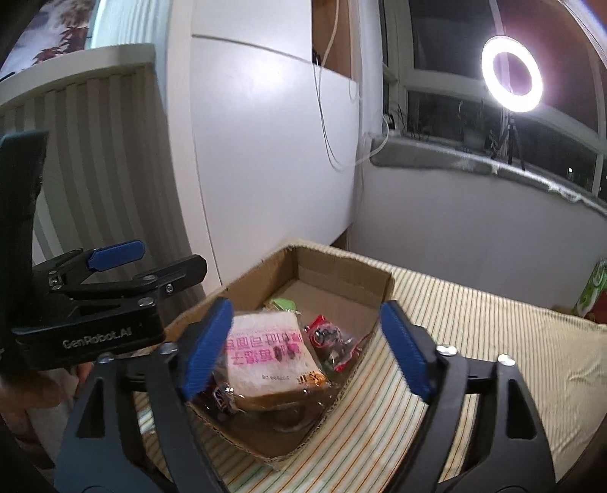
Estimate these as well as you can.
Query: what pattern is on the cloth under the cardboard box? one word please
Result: striped
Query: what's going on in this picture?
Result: an open cardboard box with a few packaged items in it sits on a cloth-covered surface between black and blue grippers, with a white cabinet and a window with a lit ring light behind.
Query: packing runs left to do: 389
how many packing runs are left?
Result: 389 packing runs
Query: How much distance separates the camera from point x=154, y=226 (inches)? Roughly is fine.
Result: 13 inches
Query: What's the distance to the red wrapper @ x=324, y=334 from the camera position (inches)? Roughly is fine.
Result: 10 inches
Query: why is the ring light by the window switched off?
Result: it's actually switched on and glowing bright white.
